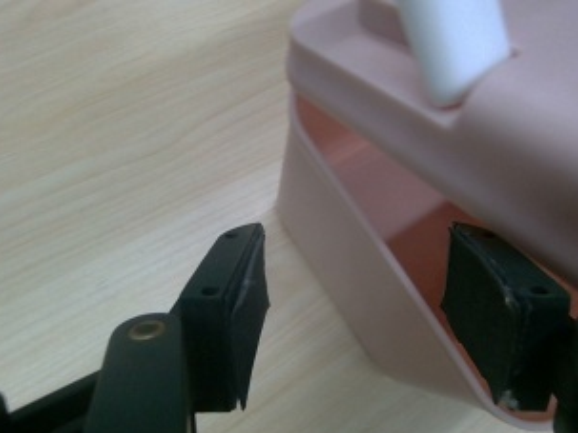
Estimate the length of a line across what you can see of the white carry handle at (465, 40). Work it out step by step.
Real size ~ 2.3 cm
Endpoints: (417, 54), (505, 29)
Size in the image = sqrt((505 - 417)**2 + (54 - 29)**2) = 91 px
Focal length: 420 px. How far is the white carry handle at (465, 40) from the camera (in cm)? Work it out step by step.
Distance from the camera = focal length * real size / size in the image = 420 * 2.3 / 91 = 10.6 cm
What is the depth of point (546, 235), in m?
0.08
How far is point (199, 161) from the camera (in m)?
0.27
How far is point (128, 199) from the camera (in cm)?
25.8
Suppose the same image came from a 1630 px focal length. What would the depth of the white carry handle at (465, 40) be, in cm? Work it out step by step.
Distance from the camera = focal length * real size / size in the image = 1630 * 2.3 / 91 = 41.2 cm
